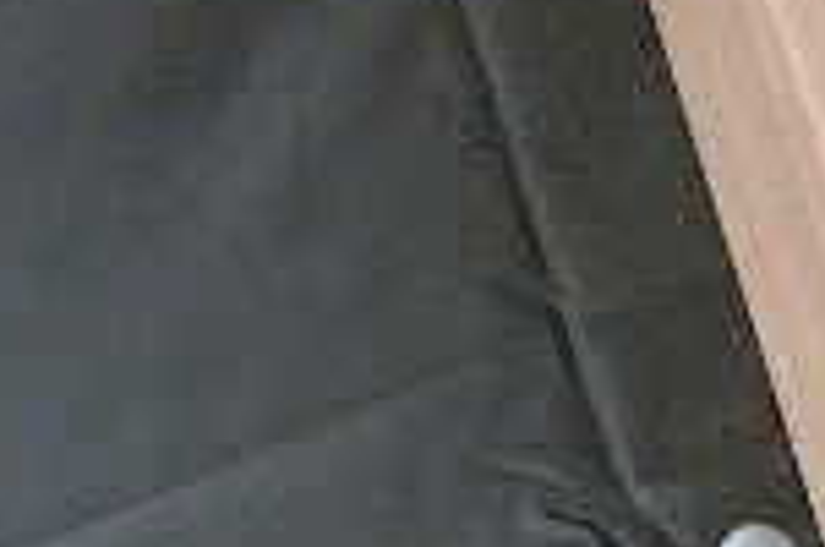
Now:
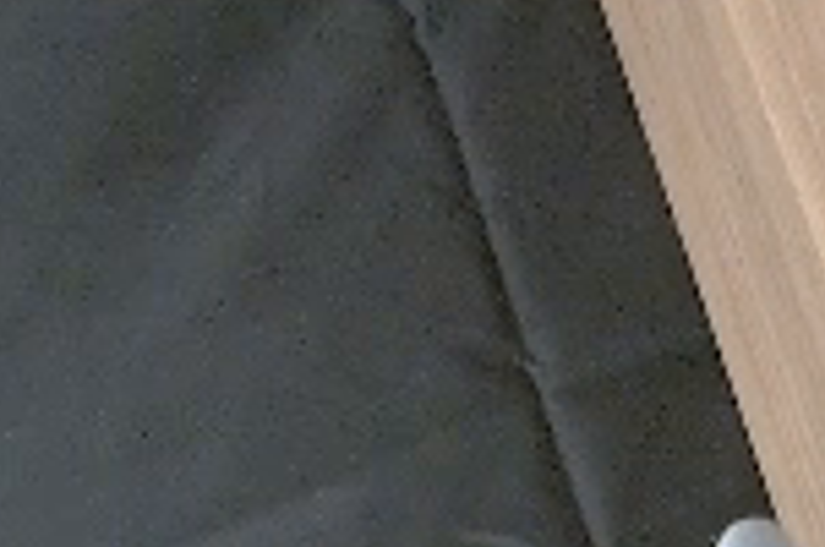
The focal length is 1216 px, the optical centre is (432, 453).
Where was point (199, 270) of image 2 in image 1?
[236, 202]
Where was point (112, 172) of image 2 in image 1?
[150, 105]
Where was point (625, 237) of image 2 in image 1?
[650, 173]
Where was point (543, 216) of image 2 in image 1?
[571, 151]
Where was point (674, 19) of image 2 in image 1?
out of view
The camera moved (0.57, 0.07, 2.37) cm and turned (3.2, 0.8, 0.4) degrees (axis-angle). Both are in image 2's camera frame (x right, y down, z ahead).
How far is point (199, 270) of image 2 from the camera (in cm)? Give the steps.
In image 1: (236, 202)
Lens distortion: small, but non-square pixels can throw off triangulation
Depth ≈ 57.6 cm
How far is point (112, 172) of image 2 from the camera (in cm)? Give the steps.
In image 1: (150, 105)
Lens distortion: small, but non-square pixels can throw off triangulation
Depth ≈ 60.8 cm
